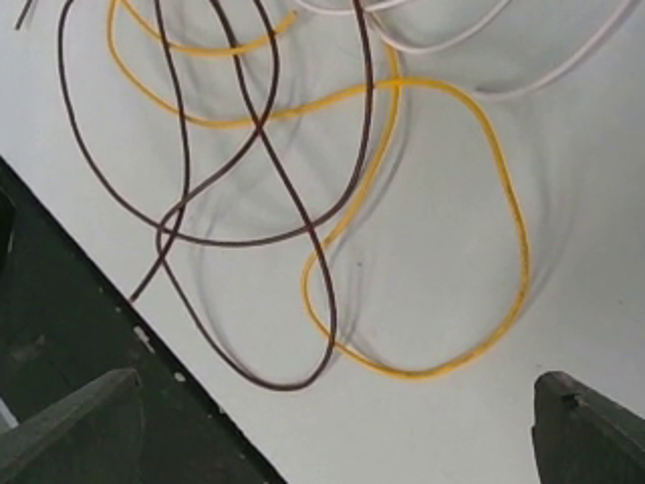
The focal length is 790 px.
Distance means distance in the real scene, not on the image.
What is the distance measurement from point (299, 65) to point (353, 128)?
29 millimetres

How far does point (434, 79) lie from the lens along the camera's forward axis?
22.2 cm

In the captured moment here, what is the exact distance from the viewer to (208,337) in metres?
0.305

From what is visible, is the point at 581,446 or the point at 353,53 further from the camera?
the point at 353,53

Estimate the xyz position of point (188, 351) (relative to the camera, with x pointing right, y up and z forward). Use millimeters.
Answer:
(-54, -44, 317)

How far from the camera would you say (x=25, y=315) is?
1.301 feet

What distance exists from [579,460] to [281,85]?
0.174 metres

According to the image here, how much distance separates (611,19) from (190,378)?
21.2cm

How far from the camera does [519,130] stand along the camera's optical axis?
0.207 meters

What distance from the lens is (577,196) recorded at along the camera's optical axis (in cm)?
19.8

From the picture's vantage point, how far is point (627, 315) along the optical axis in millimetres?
193

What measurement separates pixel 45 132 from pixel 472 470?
0.246 metres

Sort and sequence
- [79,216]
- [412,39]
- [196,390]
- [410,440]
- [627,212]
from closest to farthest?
1. [627,212]
2. [412,39]
3. [410,440]
4. [196,390]
5. [79,216]

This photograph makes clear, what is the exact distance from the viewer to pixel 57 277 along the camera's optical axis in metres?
0.373

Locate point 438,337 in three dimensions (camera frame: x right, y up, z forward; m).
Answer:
(0.035, -0.029, 0.233)

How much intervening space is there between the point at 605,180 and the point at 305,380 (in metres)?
0.128

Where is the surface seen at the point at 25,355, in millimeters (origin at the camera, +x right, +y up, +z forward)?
(-151, -58, 401)

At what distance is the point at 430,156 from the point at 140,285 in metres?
0.157

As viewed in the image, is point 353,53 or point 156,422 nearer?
point 353,53

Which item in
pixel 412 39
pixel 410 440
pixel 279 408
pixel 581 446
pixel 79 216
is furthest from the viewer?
pixel 79 216

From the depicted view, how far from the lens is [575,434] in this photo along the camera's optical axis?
12.0 centimetres

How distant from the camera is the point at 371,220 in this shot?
9.61 inches

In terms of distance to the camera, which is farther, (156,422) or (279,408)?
(156,422)
